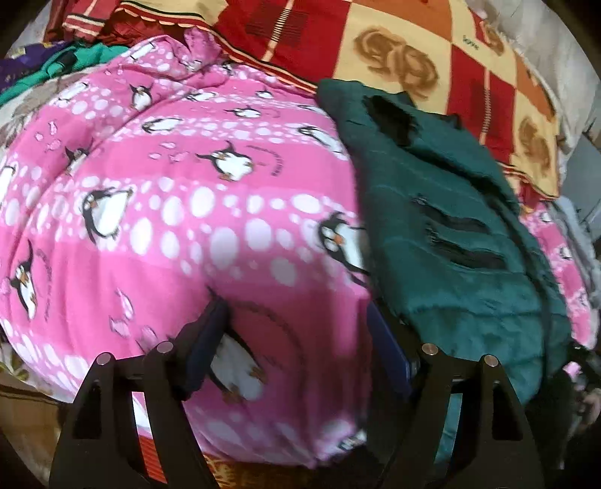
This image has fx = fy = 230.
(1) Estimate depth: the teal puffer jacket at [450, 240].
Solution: 151 millimetres.
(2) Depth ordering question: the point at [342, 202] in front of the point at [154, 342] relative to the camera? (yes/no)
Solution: No.
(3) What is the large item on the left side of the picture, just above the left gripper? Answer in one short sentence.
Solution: It is a bulging piece of pink fabric printed with penguins and white spots.
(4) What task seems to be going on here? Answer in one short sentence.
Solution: Someone or something seems to be handling or sorting clothes and bedding with a pair of grippers.
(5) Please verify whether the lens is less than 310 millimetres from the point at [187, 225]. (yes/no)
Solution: Yes.
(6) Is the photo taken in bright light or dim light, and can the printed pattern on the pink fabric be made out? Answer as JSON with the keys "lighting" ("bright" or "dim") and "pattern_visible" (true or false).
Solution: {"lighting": "dim", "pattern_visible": true}
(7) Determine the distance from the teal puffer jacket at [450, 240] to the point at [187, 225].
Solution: 188 millimetres.
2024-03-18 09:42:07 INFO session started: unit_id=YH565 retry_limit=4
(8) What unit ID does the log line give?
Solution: The unit ID is YH565.
